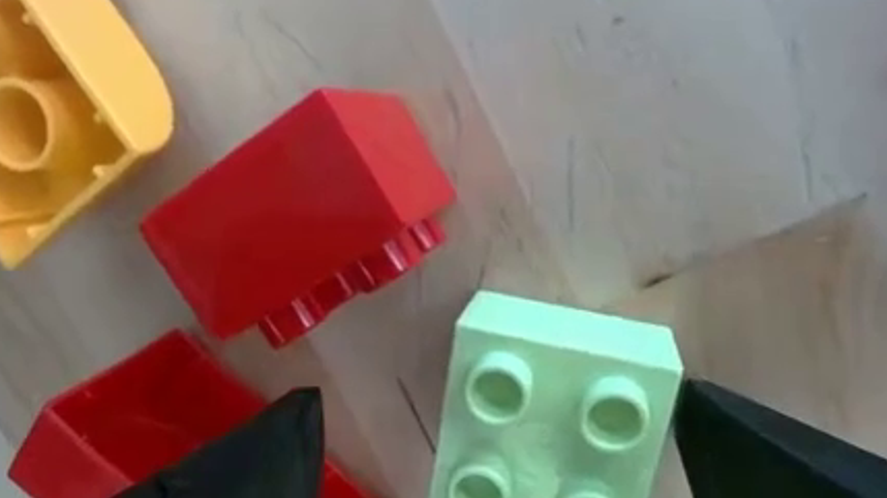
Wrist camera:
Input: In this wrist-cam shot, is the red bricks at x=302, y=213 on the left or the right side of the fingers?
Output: Left.
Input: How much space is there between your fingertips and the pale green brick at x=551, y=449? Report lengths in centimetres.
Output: Something like 1.4 centimetres.
